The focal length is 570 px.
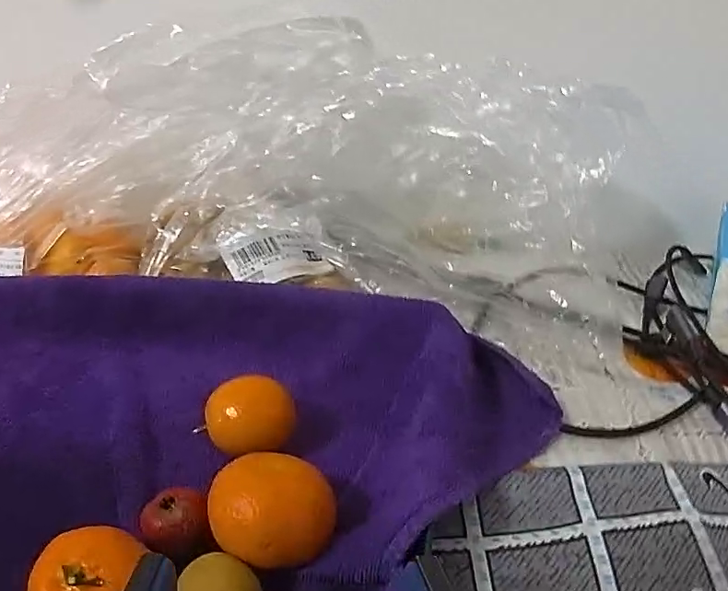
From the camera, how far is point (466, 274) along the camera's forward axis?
30.9 centimetres

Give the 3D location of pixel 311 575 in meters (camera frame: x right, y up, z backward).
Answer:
(-0.014, -0.083, -0.154)

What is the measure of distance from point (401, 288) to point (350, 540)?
0.475 ft

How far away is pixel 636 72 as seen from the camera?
353 millimetres

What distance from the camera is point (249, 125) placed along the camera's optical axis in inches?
13.10

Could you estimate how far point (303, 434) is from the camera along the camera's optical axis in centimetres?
21.4

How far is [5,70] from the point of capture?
0.34 meters

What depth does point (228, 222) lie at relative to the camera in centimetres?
29.1

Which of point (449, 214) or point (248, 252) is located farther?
point (449, 214)

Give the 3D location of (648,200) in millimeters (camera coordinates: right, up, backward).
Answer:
(218, 83, -396)

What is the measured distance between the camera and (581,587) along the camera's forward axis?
0.16 metres

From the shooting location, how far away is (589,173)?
1.021ft

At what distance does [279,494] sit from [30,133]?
0.31 m

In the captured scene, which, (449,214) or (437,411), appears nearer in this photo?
(437,411)

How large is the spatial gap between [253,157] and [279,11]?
112 mm

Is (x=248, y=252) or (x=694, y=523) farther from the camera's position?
(x=248, y=252)

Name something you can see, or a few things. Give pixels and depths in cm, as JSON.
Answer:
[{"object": "small red fruit", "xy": [174, 518], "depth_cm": 15.7}, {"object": "purple towel", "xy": [112, 369], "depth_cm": 24.8}]

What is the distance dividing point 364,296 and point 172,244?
4.54 inches
